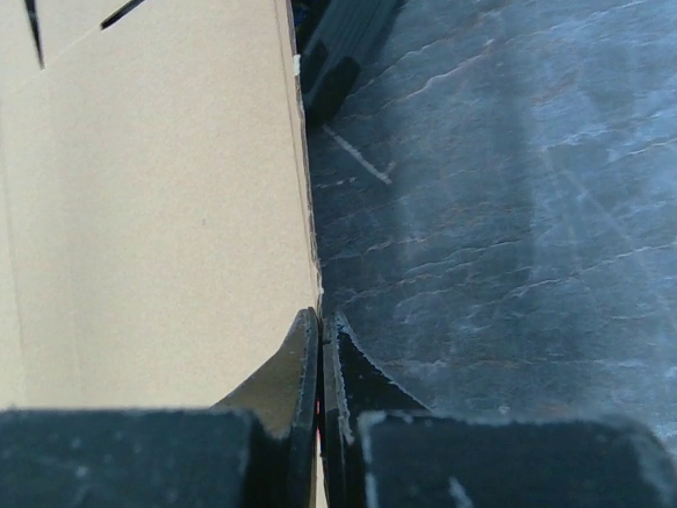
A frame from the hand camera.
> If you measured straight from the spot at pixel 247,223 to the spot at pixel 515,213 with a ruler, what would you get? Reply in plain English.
approx 12.3 cm
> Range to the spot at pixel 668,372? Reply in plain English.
Estimated at 19.5 cm.
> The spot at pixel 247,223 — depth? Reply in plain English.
23.0 cm from the camera.
